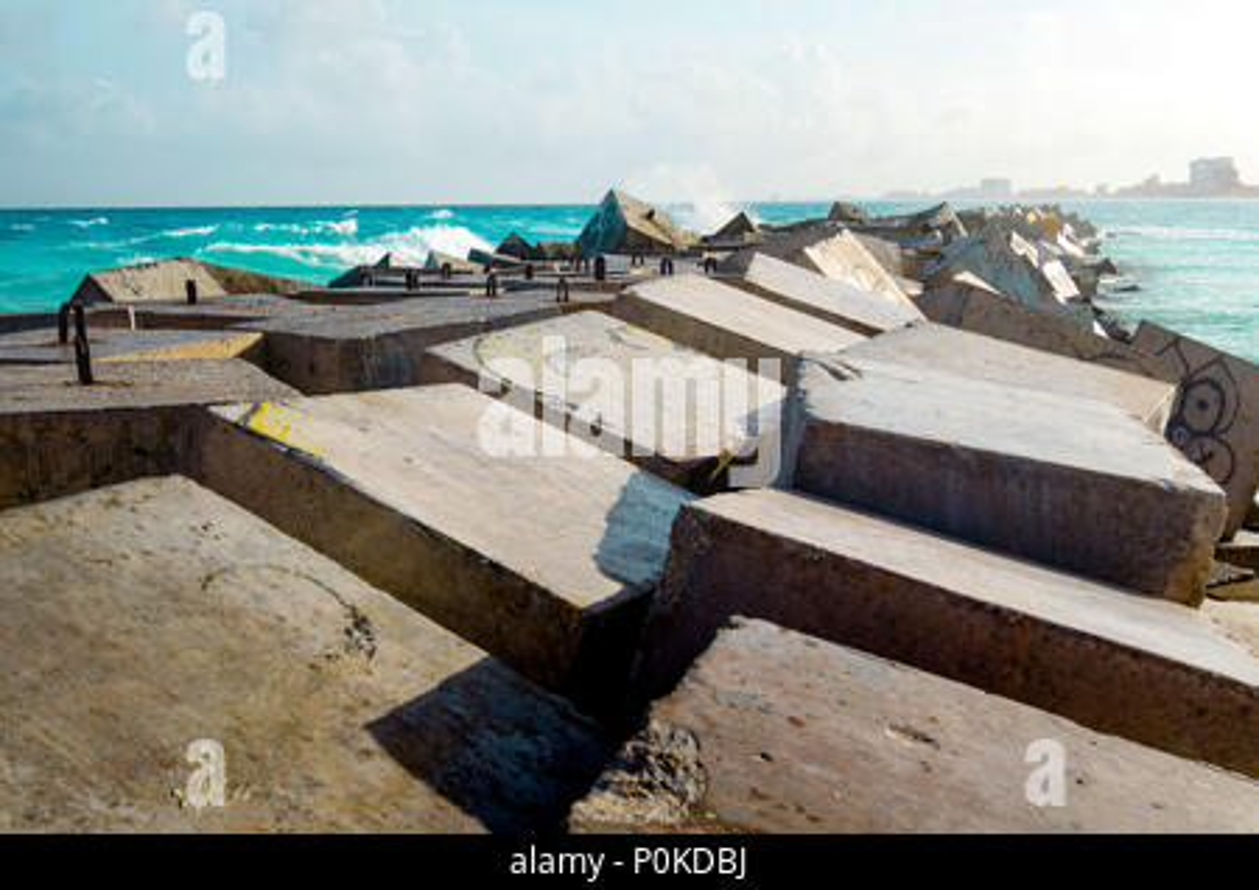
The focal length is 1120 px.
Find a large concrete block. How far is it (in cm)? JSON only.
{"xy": [463, 521], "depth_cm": 397.9}
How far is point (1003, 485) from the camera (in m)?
3.858
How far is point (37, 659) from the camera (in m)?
2.987
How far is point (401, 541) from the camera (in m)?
3.847
